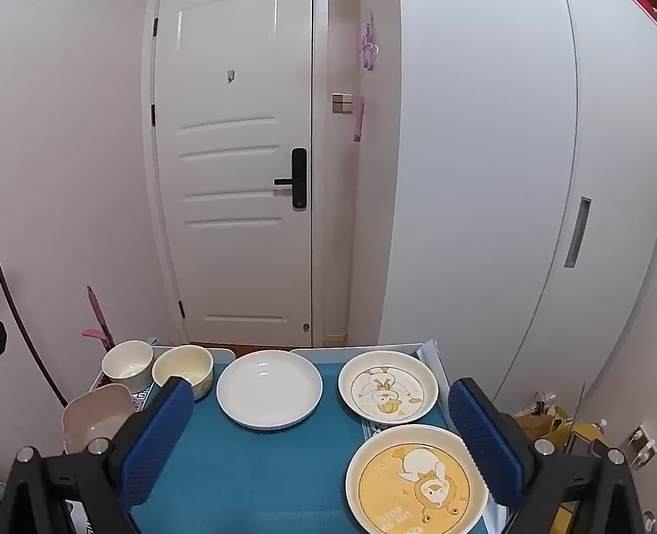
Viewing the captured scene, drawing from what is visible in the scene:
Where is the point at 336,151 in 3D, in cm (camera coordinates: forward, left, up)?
(127.9, -4.0, 51.1)

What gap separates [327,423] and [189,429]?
23.1cm

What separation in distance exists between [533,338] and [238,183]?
132.0 cm

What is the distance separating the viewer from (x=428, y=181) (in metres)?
0.58

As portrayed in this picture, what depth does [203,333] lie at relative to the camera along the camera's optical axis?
1.67m

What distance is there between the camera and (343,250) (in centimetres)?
147.3

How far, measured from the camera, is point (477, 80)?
47.9 cm

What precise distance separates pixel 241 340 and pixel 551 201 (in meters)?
1.64

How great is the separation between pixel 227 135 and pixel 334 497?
1353mm

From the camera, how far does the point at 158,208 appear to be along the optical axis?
1.33m

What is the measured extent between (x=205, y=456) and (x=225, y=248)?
3.893 ft

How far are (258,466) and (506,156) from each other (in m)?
0.75

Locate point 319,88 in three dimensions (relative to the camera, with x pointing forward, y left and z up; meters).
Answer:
(1.161, 0.030, 0.778)

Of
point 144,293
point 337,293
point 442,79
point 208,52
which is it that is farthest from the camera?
point 337,293

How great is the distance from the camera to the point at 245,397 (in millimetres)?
470

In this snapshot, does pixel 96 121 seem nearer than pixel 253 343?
Yes

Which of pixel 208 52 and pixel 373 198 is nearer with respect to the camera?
pixel 373 198

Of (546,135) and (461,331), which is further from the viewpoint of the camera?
(461,331)

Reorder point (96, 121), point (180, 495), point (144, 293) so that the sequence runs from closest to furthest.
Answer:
point (180, 495), point (96, 121), point (144, 293)

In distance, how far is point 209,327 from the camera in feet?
5.42

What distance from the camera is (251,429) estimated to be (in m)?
0.43

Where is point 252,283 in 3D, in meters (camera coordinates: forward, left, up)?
(1.533, 0.389, -0.080)

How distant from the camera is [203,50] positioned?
1043mm
